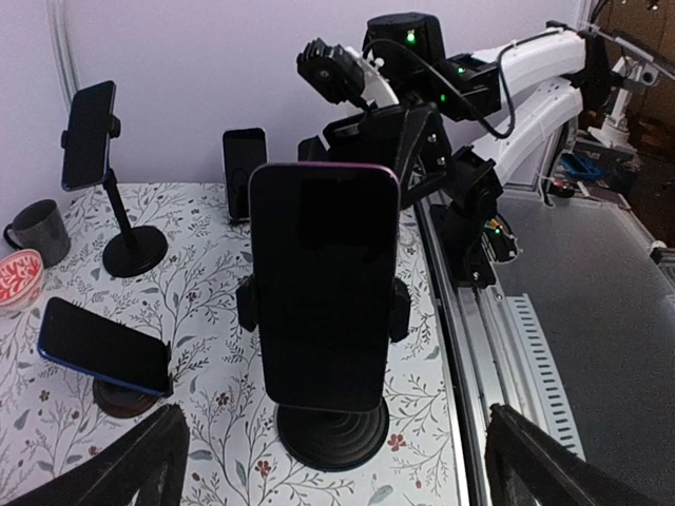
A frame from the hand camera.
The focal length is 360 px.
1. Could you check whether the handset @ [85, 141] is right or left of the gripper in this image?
Left
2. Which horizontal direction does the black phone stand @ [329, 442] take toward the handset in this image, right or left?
Left
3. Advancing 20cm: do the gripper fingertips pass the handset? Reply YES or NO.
NO
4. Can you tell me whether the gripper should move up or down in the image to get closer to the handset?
Up
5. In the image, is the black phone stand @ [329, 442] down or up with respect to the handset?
Down
